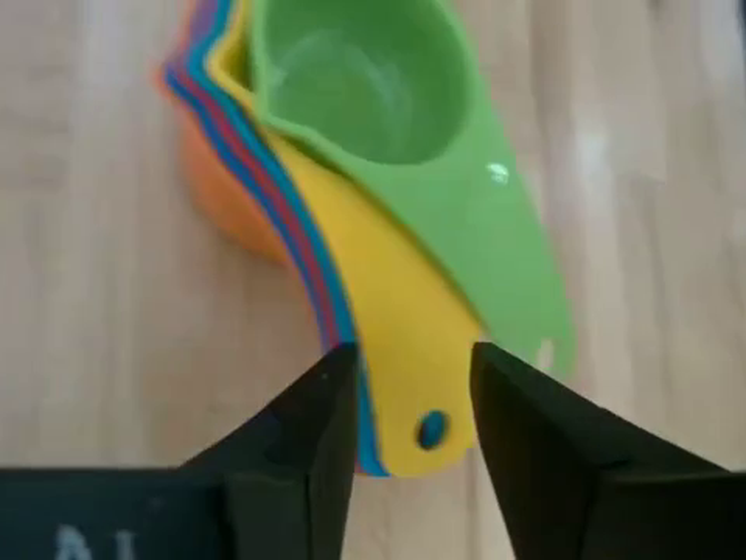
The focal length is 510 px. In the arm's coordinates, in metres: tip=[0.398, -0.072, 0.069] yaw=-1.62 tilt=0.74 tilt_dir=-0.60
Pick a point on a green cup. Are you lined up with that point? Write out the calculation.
Green cup: at (367, 94)
Going straight down, the gripper lands at: (406, 374)
Offset right in the picture ≈ -0.009 m
Offset up in the picture ≈ 0.073 m
Picture right, in the arm's axes = (cos(yaw), sin(yaw)) = (cos(-1.62), sin(-1.62)) = (-0.049, -0.999)
Picture up, in the arm's axes = (-sin(yaw), cos(yaw)) = (0.999, -0.049)
Move = offset right × picture right + offset up × picture up = -0.009 × (-0.049, -0.999) + 0.073 × (0.999, -0.049) = (0.073, 0.005) m
Target = tip + move = (0.398, -0.072) + (0.073, 0.005) = (0.471, -0.067) m
Length of the move = √(0.073² + 0.005²) = 0.073 m
Lined up (within 0.02 m)? 0.073 ≥ 0.02, so no
